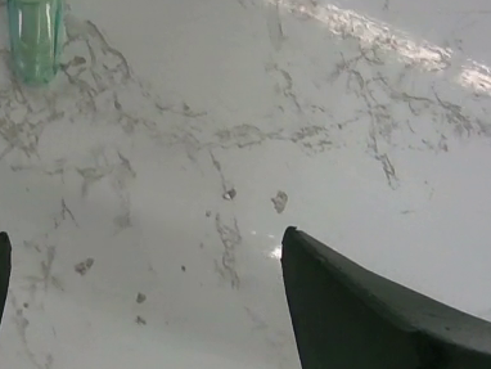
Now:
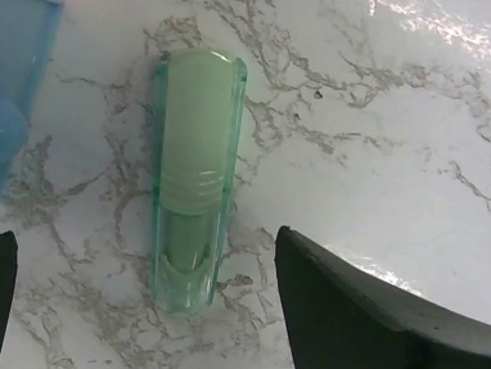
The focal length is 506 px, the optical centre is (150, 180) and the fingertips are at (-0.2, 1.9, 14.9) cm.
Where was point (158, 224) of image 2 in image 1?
[14, 17]
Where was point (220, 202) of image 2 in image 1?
out of view
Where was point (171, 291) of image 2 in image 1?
[25, 65]
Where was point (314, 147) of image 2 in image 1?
out of view
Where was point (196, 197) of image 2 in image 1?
out of view
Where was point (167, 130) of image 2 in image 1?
out of view
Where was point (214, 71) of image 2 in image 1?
out of view
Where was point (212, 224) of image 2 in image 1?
[48, 10]
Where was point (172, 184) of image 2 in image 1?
out of view
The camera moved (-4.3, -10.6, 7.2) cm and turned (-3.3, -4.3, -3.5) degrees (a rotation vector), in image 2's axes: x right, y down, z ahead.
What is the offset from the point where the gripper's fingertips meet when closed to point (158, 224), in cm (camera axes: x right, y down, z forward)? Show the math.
Match in image 1: (14, 17)
Lens distortion: small
Without the rotation = (14, 17) rotated by (3.3, 4.3, 3.5) degrees = (63, -20)
Disparity in y = -20 − 224 = -244 px
Pixels from centre = -20 − 180 = -200 px
Depth = (focal length × move down − pixels from centre × move ahead) ÷ disparity = (506 × (-10.6) − (-200) × 7.2) ÷ (-244) = (-5363.6 − (-1440)) ÷ (-244) = -3923.6 ÷ (-244) = 16.1 cm
Right of the camera = (x − centre x) × depth ÷ focal length = (158 − 150) × 16.1 ÷ 506 = 0.3 cm
Down from the camera = (y − centre y) × depth ÷ focal length = (224 − 180) × 16.1 ÷ 506 = 1.4 cm
From the fingertips = (right, down, depth) − fingertips = (0.3, 1.4, 16.1) − (-0.2, 1.9, 14.9) = (0.5, -0.5, 1.2) cm
Between the fingers? maybe
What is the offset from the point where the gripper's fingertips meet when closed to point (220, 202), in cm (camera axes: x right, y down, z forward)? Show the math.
Match in image 1: out of view, so can't triangulate
Depth by eye ≈ 15.5 cm
Right of the camera = (x − centre x) × depth ÷ focal length = (220 − 150) × 15.5 ÷ 506 = 2.1 cm
Down from the camera = (y − centre y) × depth ÷ focal length = (202 − 180) × 15.5 ÷ 506 = 0.7 cm
From the fingertips = (right, down, depth) − fingertips = (2.1, 0.7, 15.5) − (-0.2, 1.9, 14.9) = (2.3, -1.2, 0.6) cm
Between the fingers? maybe
